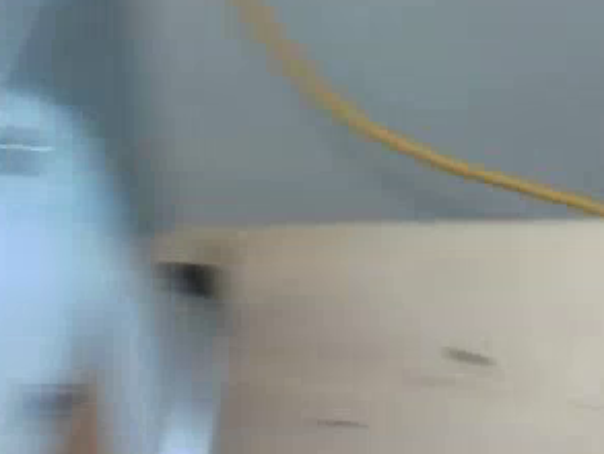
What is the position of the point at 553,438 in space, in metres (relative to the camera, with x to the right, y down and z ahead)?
(0.115, 0.097, 0.571)

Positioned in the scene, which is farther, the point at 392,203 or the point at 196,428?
the point at 392,203

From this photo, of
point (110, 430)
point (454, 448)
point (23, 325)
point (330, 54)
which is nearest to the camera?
point (23, 325)

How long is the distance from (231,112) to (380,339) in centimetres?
45.9

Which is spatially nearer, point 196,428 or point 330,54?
point 196,428

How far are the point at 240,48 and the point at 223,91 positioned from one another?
4.2 cm

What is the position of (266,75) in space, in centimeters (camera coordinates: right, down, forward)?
(-2.8, -12.2, 102.0)

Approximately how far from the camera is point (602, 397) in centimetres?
58.8

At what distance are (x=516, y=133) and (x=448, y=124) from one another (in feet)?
0.189

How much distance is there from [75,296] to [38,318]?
3.1cm

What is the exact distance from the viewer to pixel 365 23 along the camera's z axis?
991 millimetres

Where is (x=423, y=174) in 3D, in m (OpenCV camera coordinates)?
(0.104, -0.045, 1.072)

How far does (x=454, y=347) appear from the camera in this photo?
61.4 cm

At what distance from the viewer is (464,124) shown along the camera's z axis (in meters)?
1.041

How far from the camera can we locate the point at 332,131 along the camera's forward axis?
3.444 ft

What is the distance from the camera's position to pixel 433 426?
22.75 inches

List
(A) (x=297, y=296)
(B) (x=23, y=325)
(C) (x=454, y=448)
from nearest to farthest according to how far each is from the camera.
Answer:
(B) (x=23, y=325) < (C) (x=454, y=448) < (A) (x=297, y=296)

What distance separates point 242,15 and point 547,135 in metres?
0.271

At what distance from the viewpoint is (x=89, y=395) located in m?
0.399

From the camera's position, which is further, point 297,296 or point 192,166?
point 192,166

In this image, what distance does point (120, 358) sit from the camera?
43.4 cm

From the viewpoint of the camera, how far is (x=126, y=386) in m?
0.438

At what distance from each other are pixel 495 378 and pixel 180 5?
1.626 feet
